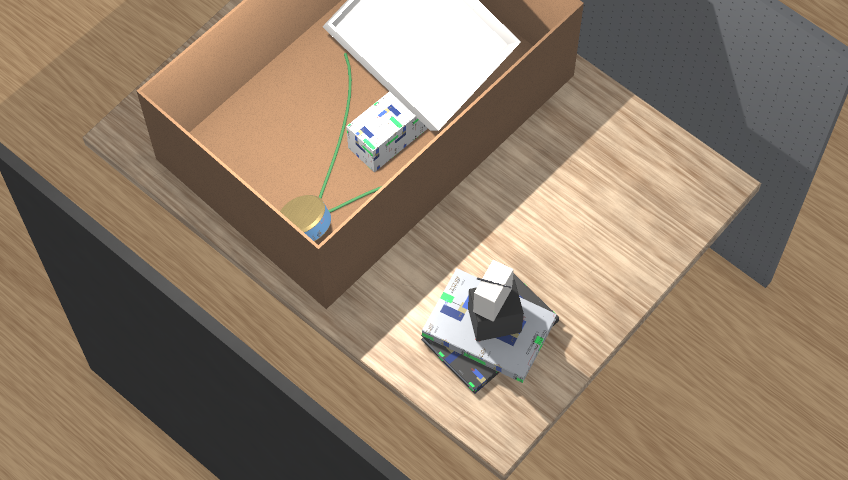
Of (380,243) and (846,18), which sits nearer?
(380,243)

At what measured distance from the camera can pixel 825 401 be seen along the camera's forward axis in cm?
357.1

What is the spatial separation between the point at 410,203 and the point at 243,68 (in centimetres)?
39.8

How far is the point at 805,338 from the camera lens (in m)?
3.632

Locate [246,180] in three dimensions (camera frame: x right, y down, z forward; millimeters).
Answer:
(-294, -99, 2933)

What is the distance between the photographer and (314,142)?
2965 millimetres

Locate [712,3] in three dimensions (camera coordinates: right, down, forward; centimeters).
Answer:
(49.8, -40.8, 305.7)

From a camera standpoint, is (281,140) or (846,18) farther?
(846,18)

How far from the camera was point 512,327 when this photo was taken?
2.743m

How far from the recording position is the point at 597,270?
2861 mm

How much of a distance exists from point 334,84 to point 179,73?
1.011ft

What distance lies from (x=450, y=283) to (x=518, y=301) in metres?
0.144

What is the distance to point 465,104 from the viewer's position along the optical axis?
299.6cm

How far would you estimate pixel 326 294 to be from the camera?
2.788 m

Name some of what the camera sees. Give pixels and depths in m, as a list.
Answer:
- book [493, 351]: 2.756 m

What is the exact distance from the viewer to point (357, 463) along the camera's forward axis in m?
2.609

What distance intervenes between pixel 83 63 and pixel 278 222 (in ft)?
4.594
